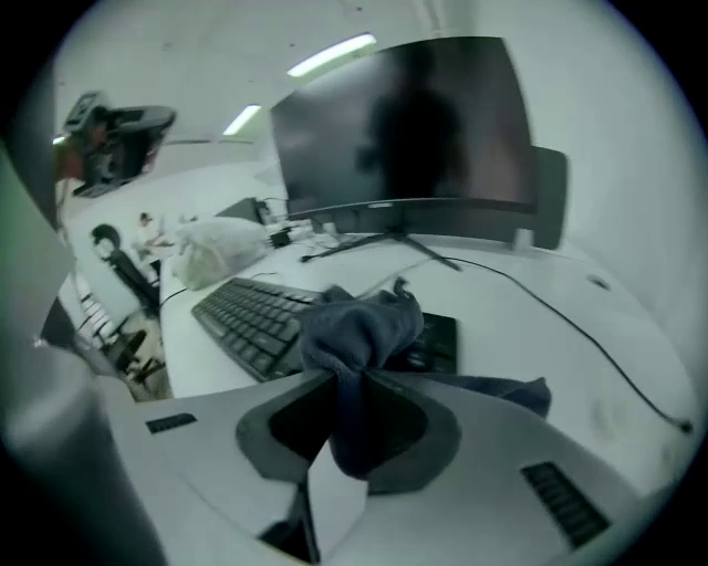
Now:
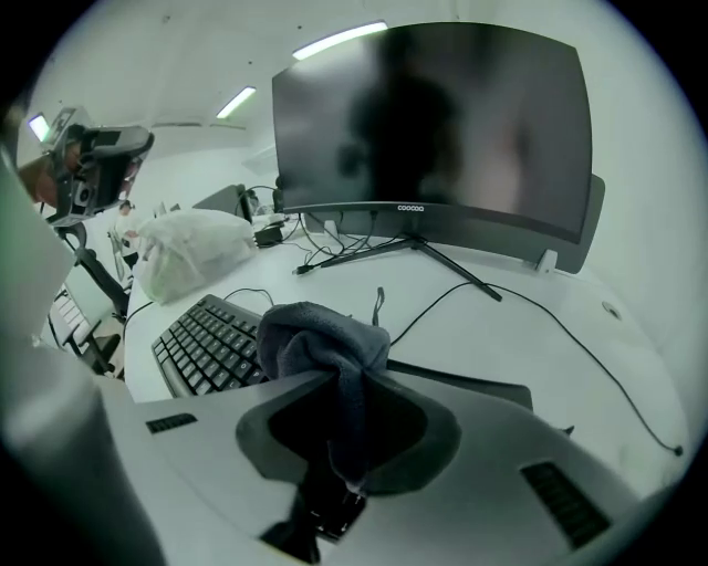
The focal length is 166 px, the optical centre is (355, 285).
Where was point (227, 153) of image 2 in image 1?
[238, 167]
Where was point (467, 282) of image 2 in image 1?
[432, 258]
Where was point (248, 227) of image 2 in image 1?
[263, 231]
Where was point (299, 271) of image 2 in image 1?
[303, 259]
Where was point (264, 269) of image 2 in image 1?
[277, 260]
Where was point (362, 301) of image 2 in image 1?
[345, 274]
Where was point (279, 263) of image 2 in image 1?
[288, 256]
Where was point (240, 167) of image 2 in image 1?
[251, 180]
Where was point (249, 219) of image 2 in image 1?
[263, 225]
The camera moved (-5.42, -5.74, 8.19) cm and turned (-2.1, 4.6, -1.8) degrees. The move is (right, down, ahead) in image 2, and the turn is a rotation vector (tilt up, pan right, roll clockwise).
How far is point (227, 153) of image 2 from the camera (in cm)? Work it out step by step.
Match in image 1: (238, 167)
Lens distortion: too large to triangulate
Estimated depth ≈ 275.5 cm
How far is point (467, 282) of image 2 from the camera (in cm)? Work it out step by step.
Match in image 1: (432, 258)
Lens distortion: too large to triangulate
Estimated depth ≈ 25.2 cm
